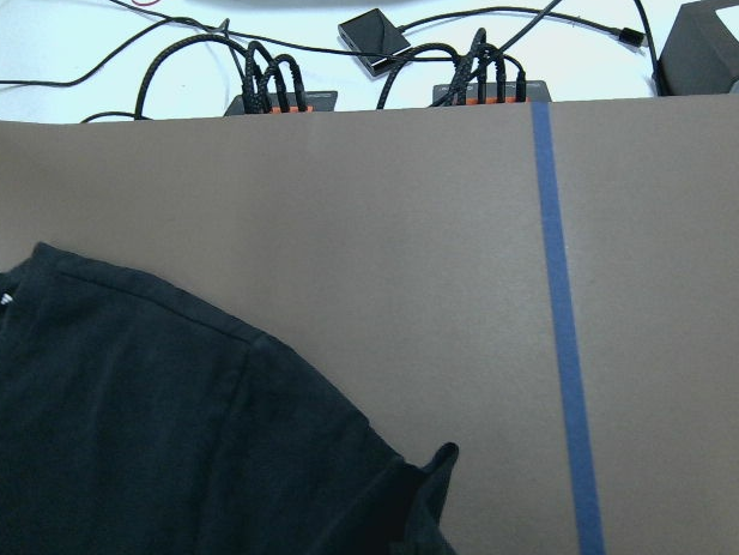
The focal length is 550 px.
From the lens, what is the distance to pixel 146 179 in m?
0.34

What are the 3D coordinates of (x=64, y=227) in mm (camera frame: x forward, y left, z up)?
(331, 183, 30)

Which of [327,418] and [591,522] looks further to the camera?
[327,418]

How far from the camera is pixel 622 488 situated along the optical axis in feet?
0.76

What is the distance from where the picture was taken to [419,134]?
0.34 meters

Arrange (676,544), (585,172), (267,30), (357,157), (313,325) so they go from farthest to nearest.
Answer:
(267,30)
(357,157)
(585,172)
(313,325)
(676,544)

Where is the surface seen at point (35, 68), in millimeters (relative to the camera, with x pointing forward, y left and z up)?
(570, 346, 216)

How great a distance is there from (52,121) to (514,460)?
20.56 inches

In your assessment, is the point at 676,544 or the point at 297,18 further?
the point at 297,18

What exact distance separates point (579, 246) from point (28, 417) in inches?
11.50

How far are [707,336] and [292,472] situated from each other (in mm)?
202

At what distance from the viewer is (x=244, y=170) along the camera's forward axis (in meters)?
0.34

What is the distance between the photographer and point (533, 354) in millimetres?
264

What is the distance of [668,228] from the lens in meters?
0.29

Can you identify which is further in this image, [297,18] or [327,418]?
[297,18]

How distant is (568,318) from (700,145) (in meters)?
0.14

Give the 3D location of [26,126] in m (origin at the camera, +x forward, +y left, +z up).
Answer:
(0.371, 0.231, 0.102)

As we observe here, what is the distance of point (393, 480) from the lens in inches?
9.46

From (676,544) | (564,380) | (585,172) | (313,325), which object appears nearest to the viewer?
(676,544)

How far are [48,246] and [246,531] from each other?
0.640ft

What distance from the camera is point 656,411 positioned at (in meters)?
0.25

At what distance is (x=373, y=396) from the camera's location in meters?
0.26

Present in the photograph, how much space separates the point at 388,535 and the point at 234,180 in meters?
0.21
